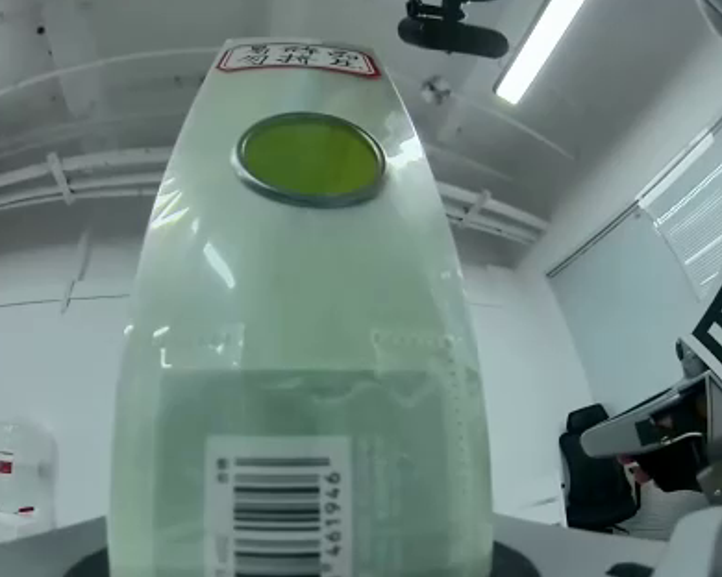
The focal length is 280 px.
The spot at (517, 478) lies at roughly 5.4 ft from the camera.
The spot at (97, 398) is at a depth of 3.2 ft.
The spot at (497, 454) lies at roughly 5.5 ft from the camera.
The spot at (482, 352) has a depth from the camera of 7.1 ft.
